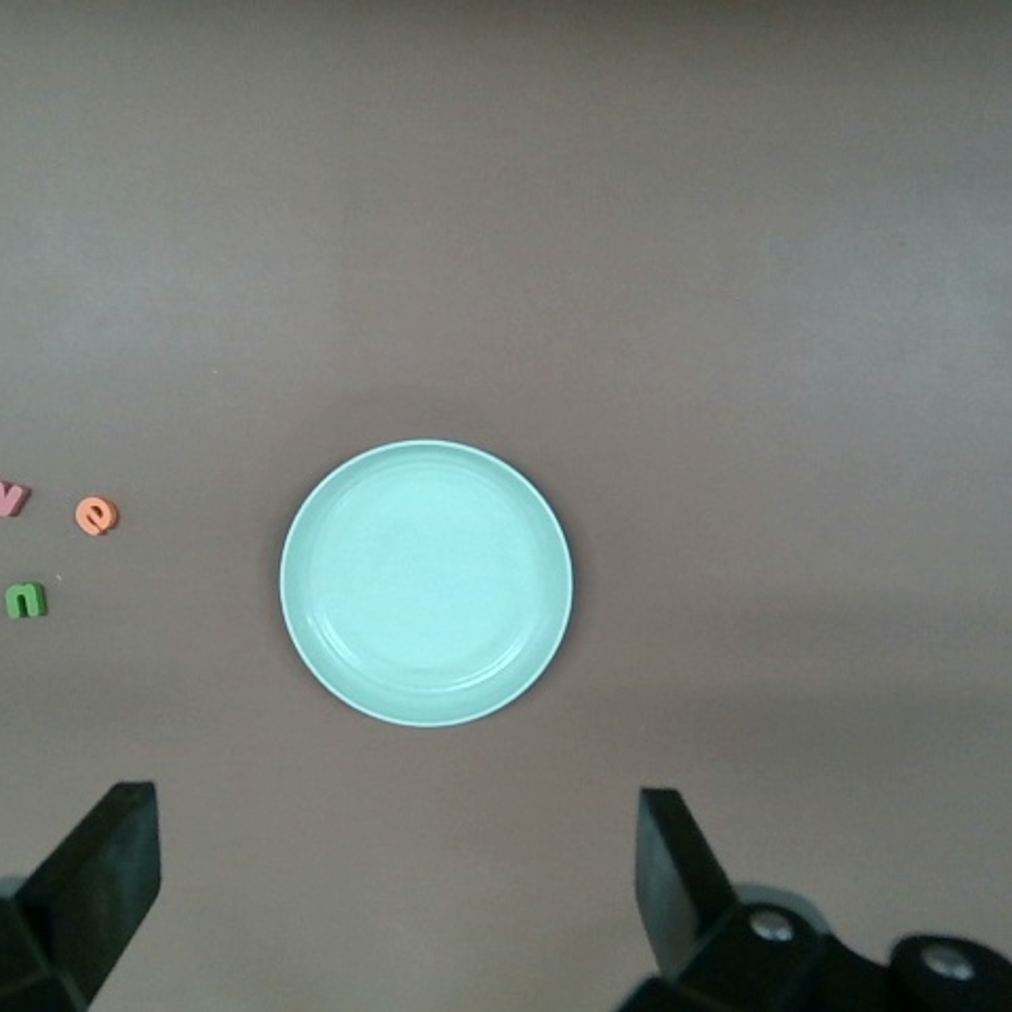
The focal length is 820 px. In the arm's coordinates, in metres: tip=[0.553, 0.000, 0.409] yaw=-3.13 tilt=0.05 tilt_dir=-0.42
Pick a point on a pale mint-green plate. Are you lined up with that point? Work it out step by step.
Pale mint-green plate: at (426, 557)
Where the gripper would land: (462, 539)
Offset right in the picture: about -0.025 m
Offset up in the picture: about -0.013 m
Picture right, in the arm's axes = (cos(yaw), sin(yaw)) = (cos(-3.13), sin(-3.13)) = (-1.000, -0.012)
Picture up, in the arm's axes = (-sin(yaw), cos(yaw)) = (0.012, -1.000)
Move = offset right * picture right + offset up * picture up = -0.025 * (-1.000, -0.012) + (-0.013) * (0.012, -1.000) = (0.025, 0.013) m
Target = tip + move = (0.553, 0.000) + (0.025, 0.013) = (0.578, 0.013) m
Distance to move = sqrt(0.025^2 + 0.013^2) = 0.028 m
Lined up (within 0.02 m)? 0.028 >= 0.02, so no
